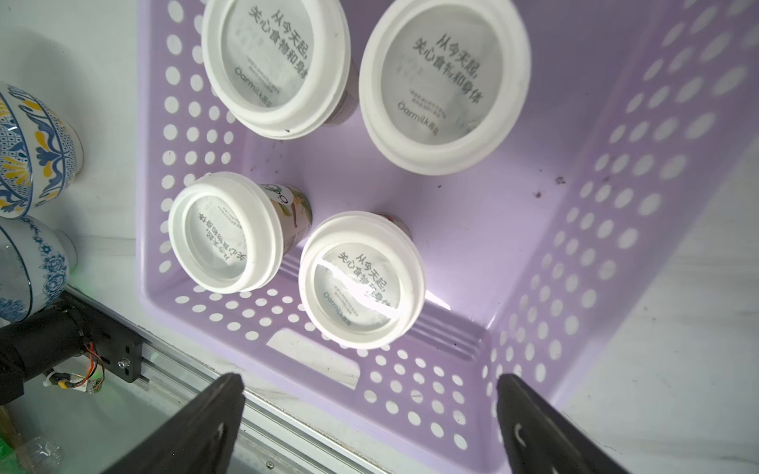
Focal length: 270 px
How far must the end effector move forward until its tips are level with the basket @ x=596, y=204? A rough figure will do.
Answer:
about 7 centimetres
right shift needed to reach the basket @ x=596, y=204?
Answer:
yes
